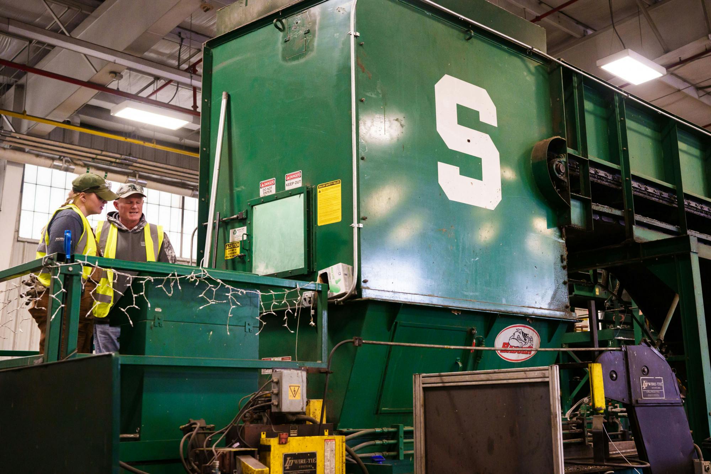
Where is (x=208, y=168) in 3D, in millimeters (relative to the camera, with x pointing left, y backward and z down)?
(1190, -5477, -558)

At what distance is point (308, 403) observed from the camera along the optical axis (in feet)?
13.2

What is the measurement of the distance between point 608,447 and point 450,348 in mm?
1165

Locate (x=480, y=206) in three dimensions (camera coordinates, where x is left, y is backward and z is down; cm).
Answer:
(-94, -509, -23)

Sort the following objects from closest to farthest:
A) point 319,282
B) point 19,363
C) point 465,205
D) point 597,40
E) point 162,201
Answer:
point 19,363, point 319,282, point 465,205, point 597,40, point 162,201

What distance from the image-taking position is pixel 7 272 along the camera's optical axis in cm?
347

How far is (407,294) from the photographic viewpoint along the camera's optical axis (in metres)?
4.47

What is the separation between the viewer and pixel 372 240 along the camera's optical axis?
4.36m

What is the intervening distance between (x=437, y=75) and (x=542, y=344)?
2.28m

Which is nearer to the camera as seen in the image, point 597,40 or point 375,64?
point 375,64

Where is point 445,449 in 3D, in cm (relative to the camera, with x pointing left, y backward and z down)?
(-50, -373, 117)

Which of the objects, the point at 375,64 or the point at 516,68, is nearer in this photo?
the point at 375,64

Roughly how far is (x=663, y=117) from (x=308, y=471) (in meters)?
5.74

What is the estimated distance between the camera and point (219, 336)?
3.67 m

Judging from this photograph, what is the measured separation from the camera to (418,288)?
15.0 feet

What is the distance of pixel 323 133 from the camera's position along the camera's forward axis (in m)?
4.63

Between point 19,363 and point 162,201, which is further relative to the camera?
point 162,201

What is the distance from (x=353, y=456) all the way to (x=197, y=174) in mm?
10799

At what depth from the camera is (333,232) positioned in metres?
4.44

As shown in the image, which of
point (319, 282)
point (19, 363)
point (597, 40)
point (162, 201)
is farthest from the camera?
point (162, 201)

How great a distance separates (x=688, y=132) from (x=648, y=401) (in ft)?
14.3

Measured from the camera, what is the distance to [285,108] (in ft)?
16.1

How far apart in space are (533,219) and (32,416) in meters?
3.93
